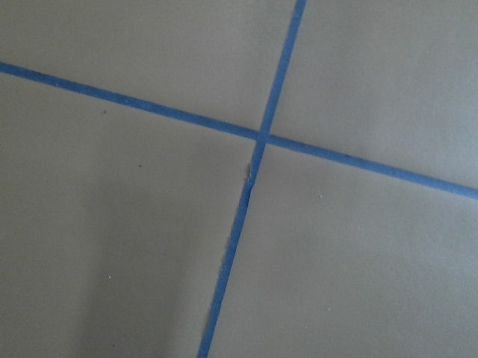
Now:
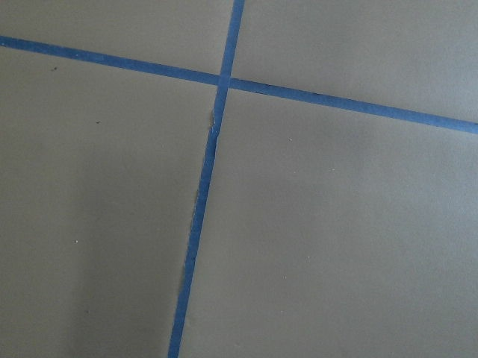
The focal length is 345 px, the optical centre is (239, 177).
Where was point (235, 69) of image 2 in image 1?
[274, 127]
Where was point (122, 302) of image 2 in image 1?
[148, 339]
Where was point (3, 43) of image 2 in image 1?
[57, 84]
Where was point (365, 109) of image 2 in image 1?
[393, 173]
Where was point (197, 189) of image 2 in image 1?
[229, 236]
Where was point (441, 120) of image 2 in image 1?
[463, 189]
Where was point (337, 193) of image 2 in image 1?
[360, 251]
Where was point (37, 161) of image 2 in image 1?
[80, 198]
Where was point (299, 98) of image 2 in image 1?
[332, 158]
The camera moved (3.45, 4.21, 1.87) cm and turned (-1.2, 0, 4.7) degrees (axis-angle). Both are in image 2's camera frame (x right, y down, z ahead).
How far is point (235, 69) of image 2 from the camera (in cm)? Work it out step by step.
In image 1: (274, 127)
Lens distortion: small
With the camera's turn undone = (274, 127) rotated by (1.2, 0, -4.7) degrees = (270, 117)
Disparity in y = 117 − 69 = 48 px
Pixels from centre = 117 − 177 = -60 px
Depth = (focal length × move down − pixels from centre × move ahead) / disparity = (345 × 4.21 − (-60) × 1.87) / 48 = (1452.45 − (-112.2)) / 48 = 1564.65 / 48 = 32.6 cm
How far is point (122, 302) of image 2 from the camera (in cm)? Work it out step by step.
In image 1: (148, 339)
Lens distortion: small
With the camera's turn undone = (148, 339) rotated by (1.2, 0, -4.7) degrees = (162, 337)
Disparity in x = 162 − 122 = 40 px
Pixels from centre = 162 − 239 = -77 px
Depth = (focal length × move right − pixels from centre × move ahead) / disparity = (345 × 3.45 − (-77) × 1.87) / 40 = (1190.25 − (-143.99)) / 40 = 1334.24 / 40 = 33.4 cm
